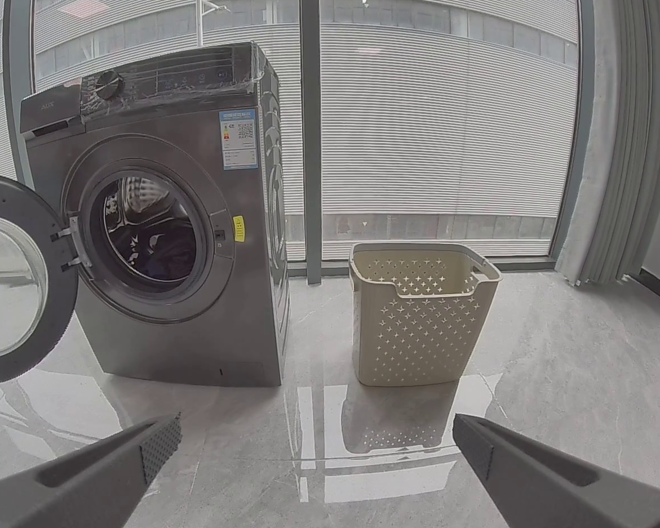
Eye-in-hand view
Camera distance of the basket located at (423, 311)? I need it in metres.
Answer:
0.686m
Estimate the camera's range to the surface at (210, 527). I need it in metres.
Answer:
0.427m
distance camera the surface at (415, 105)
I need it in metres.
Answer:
1.154m
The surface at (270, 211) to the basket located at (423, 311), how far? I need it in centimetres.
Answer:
42.5cm
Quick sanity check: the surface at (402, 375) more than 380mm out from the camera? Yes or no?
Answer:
yes
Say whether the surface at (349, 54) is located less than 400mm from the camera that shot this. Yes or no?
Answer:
no
